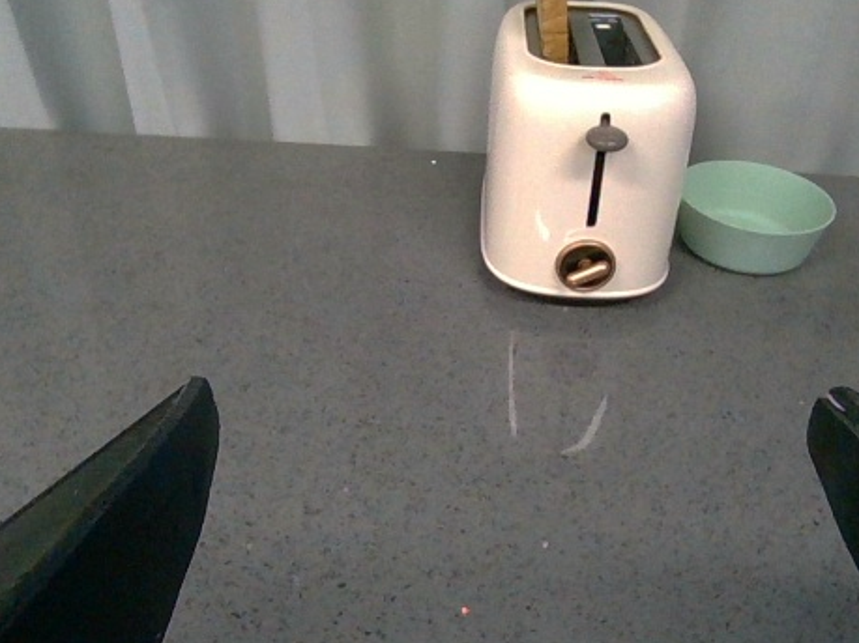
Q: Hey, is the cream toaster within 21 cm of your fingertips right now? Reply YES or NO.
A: NO
